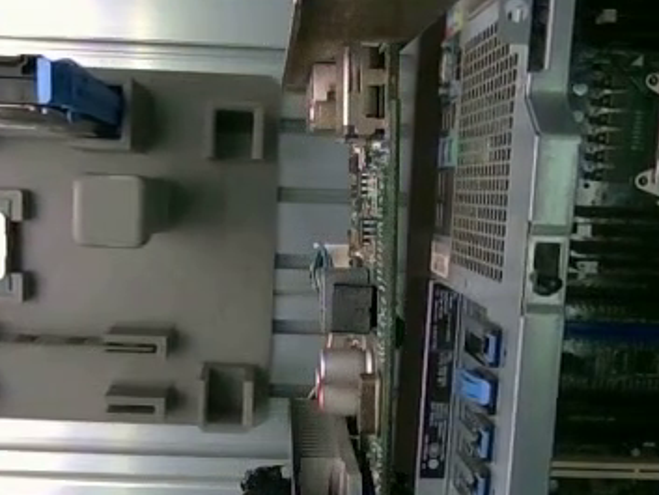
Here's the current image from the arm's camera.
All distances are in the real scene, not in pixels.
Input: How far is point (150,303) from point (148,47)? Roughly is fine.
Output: 0.15 m
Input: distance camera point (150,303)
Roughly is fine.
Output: 0.43 m
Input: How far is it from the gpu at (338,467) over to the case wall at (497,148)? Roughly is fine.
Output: 0.21 m
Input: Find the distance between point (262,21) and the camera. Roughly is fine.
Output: 0.43 m
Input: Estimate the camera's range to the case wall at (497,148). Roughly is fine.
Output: 0.32 m
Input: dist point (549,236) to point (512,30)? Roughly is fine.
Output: 0.08 m
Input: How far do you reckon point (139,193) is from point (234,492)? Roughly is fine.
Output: 0.24 m
